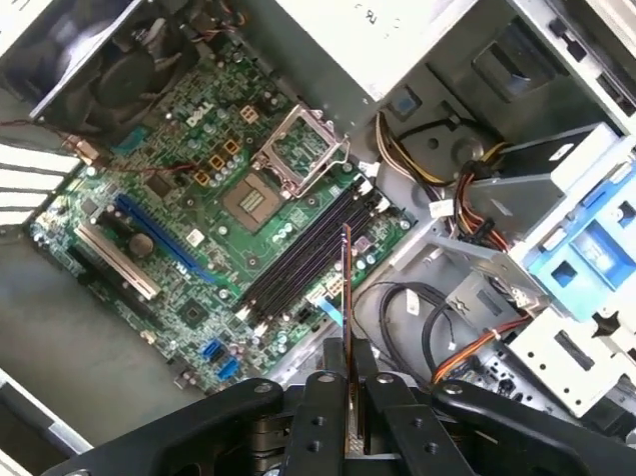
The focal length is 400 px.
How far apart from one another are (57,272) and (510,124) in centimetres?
39.8

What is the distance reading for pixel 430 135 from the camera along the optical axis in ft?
1.17

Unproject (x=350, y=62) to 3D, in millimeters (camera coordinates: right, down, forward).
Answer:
(16, -89, 201)

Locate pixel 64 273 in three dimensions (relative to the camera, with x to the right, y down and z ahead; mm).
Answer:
(-223, 31, 346)

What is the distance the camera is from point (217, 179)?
0.34 m

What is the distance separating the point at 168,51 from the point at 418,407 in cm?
25.5

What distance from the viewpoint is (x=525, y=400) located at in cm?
31.1

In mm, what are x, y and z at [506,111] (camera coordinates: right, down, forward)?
(146, -98, 305)

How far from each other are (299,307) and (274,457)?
249mm

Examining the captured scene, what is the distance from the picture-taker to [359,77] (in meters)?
0.20

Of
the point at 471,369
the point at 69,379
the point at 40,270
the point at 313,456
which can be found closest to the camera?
the point at 313,456

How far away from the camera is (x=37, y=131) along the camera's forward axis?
0.27 m

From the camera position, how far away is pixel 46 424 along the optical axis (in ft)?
0.66

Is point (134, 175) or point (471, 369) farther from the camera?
point (471, 369)

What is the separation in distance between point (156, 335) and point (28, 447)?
158 millimetres

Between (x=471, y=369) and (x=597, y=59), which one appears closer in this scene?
(x=597, y=59)

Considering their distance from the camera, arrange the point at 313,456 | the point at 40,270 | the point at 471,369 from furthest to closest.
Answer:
the point at 471,369
the point at 40,270
the point at 313,456

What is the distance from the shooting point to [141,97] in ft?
0.89

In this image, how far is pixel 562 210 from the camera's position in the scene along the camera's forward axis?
203mm

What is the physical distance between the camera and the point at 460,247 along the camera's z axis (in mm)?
266

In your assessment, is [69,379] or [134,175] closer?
[69,379]

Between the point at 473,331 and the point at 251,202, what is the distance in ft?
0.78

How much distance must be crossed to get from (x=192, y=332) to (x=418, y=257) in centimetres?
21.7
